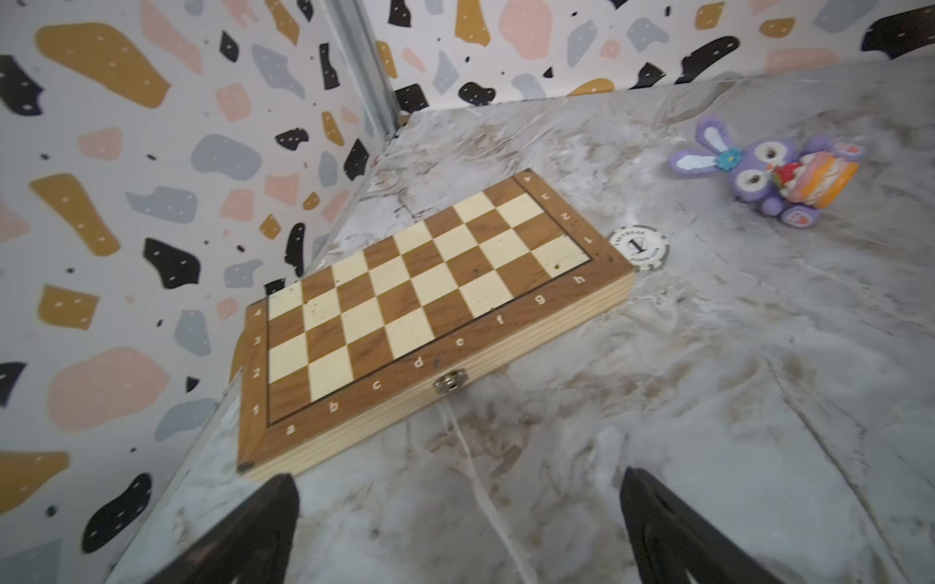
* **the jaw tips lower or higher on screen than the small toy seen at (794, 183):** lower
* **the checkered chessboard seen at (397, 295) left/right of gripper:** left
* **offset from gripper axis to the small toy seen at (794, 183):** right: 201 millimeters and up: 60 millimeters
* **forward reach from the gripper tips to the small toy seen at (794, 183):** 146 millimeters
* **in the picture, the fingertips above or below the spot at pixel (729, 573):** above
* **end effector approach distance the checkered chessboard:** 135 millimeters
